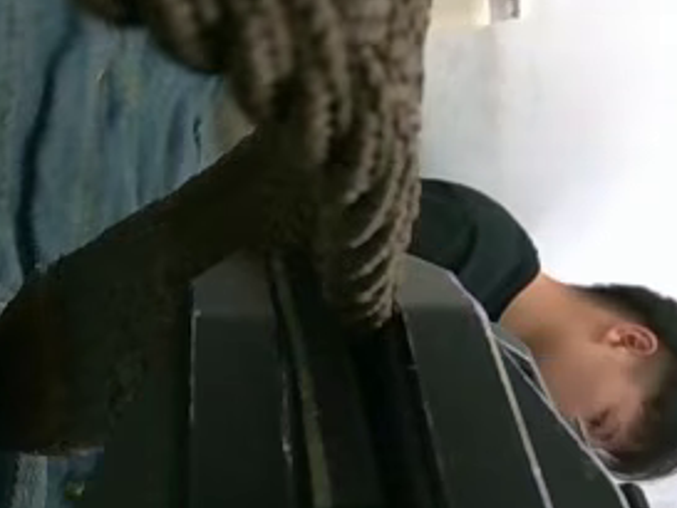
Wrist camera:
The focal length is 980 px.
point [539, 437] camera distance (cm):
6.8
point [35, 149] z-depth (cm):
26.8
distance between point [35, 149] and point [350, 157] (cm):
22.1
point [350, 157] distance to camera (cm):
6.6
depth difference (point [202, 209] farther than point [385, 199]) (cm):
5.7
